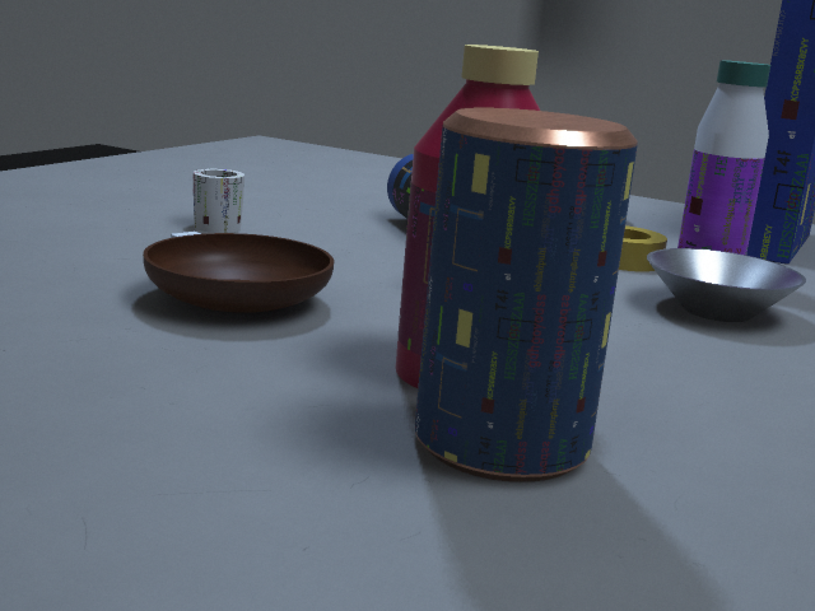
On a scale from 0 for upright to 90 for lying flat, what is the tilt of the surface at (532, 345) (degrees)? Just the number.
0
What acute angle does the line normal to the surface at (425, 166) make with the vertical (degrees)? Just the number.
90
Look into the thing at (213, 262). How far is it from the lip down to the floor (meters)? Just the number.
0.021
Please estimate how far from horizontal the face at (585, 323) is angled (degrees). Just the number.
90
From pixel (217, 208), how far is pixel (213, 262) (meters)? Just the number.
0.112
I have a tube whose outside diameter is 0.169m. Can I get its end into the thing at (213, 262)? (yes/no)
No.
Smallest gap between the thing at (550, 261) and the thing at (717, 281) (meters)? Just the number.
0.173
